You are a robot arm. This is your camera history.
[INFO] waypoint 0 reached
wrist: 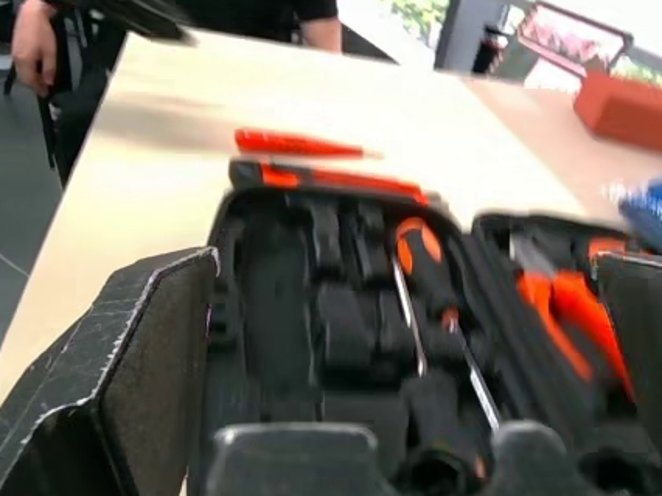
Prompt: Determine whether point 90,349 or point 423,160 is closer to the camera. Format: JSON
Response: {"answer": "point 90,349"}

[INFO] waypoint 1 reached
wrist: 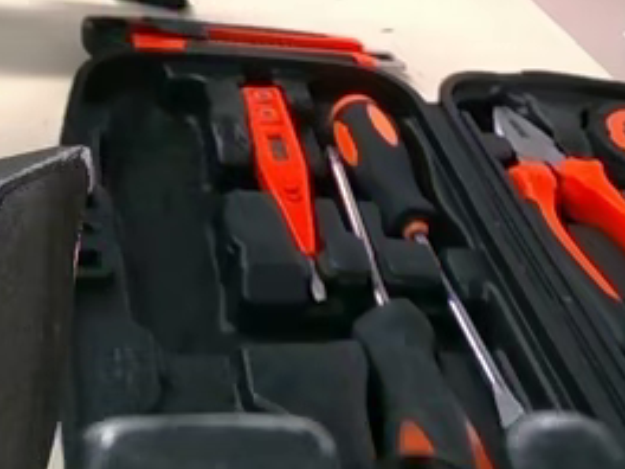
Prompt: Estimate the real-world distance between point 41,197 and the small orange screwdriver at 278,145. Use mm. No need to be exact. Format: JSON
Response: {"answer_mm": 266}

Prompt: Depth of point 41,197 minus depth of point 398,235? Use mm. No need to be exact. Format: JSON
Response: {"answer_mm": -242}

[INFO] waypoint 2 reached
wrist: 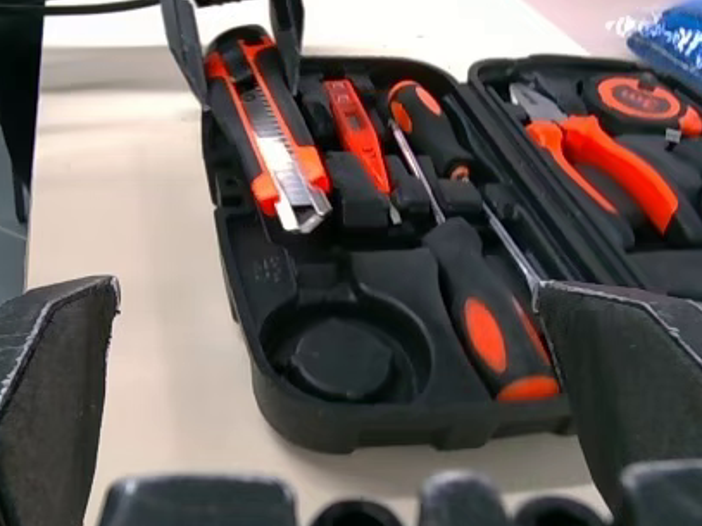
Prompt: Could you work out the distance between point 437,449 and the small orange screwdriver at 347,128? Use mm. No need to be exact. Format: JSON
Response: {"answer_mm": 179}

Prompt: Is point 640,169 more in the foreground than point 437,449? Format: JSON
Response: {"answer": false}

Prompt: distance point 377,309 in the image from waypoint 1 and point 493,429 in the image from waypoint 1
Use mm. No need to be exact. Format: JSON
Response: {"answer_mm": 48}

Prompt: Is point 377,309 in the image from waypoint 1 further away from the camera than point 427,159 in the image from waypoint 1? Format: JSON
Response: {"answer": false}

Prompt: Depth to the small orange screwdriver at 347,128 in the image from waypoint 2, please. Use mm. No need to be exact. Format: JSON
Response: {"answer_mm": 347}

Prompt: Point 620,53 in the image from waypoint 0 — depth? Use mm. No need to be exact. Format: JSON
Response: {"answer_mm": 915}

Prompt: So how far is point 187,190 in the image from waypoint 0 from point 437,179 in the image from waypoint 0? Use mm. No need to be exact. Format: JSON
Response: {"answer_mm": 206}

